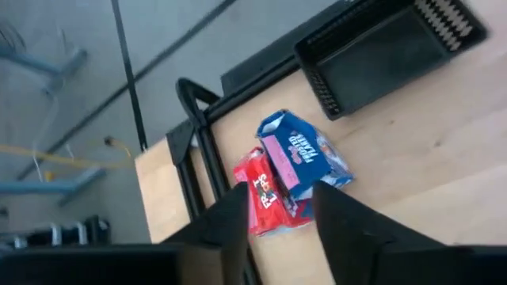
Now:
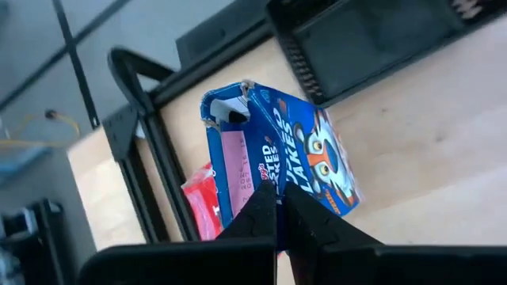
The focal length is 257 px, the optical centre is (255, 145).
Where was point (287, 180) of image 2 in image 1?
moved
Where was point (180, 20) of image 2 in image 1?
[224, 60]
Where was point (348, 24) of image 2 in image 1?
[360, 56]
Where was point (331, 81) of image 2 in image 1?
[346, 100]
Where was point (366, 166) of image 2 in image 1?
[377, 168]
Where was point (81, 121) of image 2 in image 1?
[132, 147]
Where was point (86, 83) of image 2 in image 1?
[140, 114]
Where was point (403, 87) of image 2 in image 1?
[406, 103]
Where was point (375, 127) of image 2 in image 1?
[384, 136]
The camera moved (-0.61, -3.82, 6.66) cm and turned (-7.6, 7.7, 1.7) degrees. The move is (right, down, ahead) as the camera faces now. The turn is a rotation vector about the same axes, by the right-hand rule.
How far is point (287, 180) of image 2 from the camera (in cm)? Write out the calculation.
Match in image 1: it moved, so can't triangulate
Depth by eye ≈ 10.3 cm
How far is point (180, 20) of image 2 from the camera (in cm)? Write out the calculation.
Match in image 1: (224, 60)
Lens distortion: small
With the camera's turn undone = (224, 60) rotated by (7.6, -7.7, -1.7) degrees = (182, 19)
Disparity in x = 182 - 180 = 2 px, too small to triangulate
Depth by eye ≈ 129.6 cm
